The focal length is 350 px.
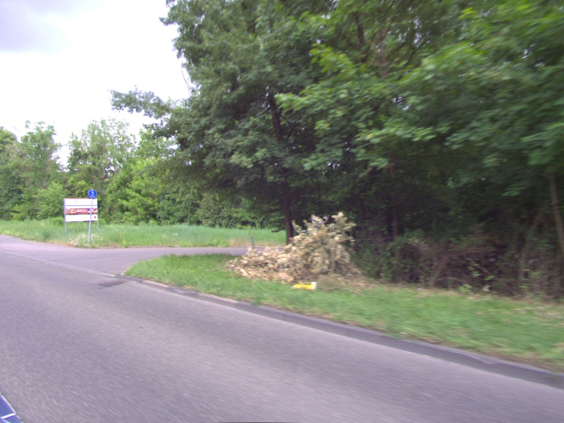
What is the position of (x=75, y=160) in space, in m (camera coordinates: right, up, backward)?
(-33.81, 8.18, -55.51)

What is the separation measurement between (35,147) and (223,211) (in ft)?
156

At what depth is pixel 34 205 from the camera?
58118mm

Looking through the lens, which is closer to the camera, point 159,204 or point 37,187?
point 159,204

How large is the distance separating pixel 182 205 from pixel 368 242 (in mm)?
30736

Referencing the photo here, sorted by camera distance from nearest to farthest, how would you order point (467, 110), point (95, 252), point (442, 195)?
point (467, 110), point (442, 195), point (95, 252)

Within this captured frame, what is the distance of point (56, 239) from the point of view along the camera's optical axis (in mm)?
19721

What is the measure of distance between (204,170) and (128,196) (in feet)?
114

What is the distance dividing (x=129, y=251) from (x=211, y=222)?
680 inches

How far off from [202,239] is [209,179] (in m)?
9.58

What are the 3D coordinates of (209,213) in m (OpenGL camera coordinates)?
(-7.03, -0.22, -33.48)

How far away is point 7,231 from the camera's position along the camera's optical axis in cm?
2648

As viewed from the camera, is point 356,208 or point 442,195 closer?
point 442,195

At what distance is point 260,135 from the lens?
25.9ft

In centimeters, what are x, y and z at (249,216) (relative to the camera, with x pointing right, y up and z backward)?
(-287, -42, -3037)

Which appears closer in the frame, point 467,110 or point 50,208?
point 467,110

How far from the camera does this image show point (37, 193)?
5626cm

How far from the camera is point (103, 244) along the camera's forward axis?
17.5 m

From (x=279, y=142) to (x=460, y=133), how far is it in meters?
4.06

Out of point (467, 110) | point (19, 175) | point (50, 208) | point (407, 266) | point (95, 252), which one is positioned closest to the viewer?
point (467, 110)

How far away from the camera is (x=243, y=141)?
7.74 m

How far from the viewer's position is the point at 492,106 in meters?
6.18

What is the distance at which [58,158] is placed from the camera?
72.1 m
